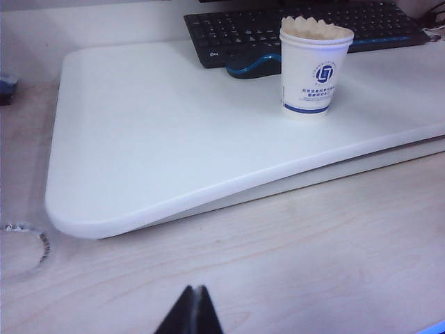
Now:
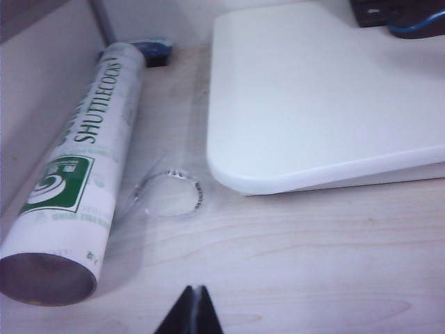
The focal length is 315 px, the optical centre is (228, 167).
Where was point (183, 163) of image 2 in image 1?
[26, 213]
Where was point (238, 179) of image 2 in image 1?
[79, 226]
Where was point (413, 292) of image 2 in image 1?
[252, 301]
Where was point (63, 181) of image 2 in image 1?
out of view
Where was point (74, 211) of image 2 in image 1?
out of view
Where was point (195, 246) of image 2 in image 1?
[39, 306]
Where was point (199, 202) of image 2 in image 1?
[44, 255]
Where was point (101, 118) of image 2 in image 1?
out of view
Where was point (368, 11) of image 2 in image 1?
[209, 54]
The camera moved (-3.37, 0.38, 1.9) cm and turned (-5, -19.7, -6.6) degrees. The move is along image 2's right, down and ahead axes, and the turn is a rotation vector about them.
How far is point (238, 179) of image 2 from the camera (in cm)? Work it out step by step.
Same point in image 1: (79, 226)
Lens distortion: small
With the camera's turn undone = (79, 226) rotated by (5, 19.7, 6.6) degrees = (194, 184)
Shift in x = 194 − 238 = -44 px
Pixels from centre = 194 − 228 = -34 px
Depth = (focal length × move right − pixels from centre × move ahead) / shift = (315 × (-3.37) − (-34) × 1.9) / (-44) = (-1061.55 − (-64.6)) / (-44) = -996.95 / (-44) = 22.7 cm
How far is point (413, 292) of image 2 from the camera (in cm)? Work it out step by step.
Same point in image 1: (252, 301)
Lens distortion: small
With the camera's turn undone = (252, 301) rotated by (5, 19.7, 6.6) degrees = (350, 287)
Shift in x = 350 − 413 = -63 px
Pixels from centre = 350 − 228 = 122 px
Depth = (focal length × move right − pixels from centre × move ahead) / shift = (315 × (-3.37) − 122 × 1.9) / (-63) = (-1061.55 − 231.8) / (-63) = -1293.35 / (-63) = 20.5 cm
